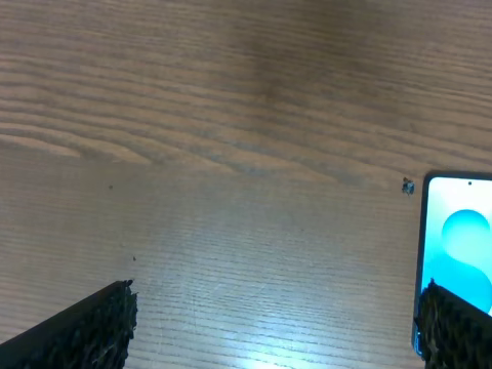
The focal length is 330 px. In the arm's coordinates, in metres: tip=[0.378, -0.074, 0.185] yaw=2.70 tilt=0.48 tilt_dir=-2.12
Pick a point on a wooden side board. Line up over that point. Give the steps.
Wooden side board: at (269, 262)
Spot straight below the gripper: (265, 229)
Offset right in the image ≈ 0.003 m
Offset up in the image ≈ -0.028 m
Image right, in the arm's axes = (cos(yaw), sin(yaw)) = (cos(2.70), sin(2.70)) = (-0.904, 0.427)
Image up, in the arm's axes = (-sin(yaw), cos(yaw)) = (-0.427, -0.904)
Move = offset right × image right + offset up × image up = 0.003 × (-0.904, 0.427) + (-0.028) × (-0.427, -0.904) = (0.009, 0.027) m
New position = tip + move = (0.378, -0.074) + (0.009, 0.027) = (0.387, -0.047) m
Distance to move = √(0.009² + 0.027²) = 0.028 m
Lined up before moving (within 0.02 m)? 0.028 ≥ 0.02, so no
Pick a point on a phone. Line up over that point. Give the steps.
Phone: at (466, 196)
Spot straight below the gripper: (265, 229)
Offset right in the image ≈ 0.172 m
Offset up in the image ≈ 0.030 m
Image right, in the arm's axes = (cos(yaw), sin(yaw)) = (cos(2.70), sin(2.70)) = (-0.904, 0.427)
Image up, in the arm's axes = (-sin(yaw), cos(yaw)) = (-0.427, -0.904)
Move = offset right × image right + offset up × image up = 0.172 × (-0.904, 0.427) + 0.030 × (-0.427, -0.904) = (-0.168, 0.046) m
New position = tip + move = (0.378, -0.074) + (-0.168, 0.046) = (0.210, -0.028) m
Distance to move = √((-0.168)² + 0.046²) = 0.174 m
Lined up before moving (within 0.02 m)? 0.174 ≥ 0.02, so no
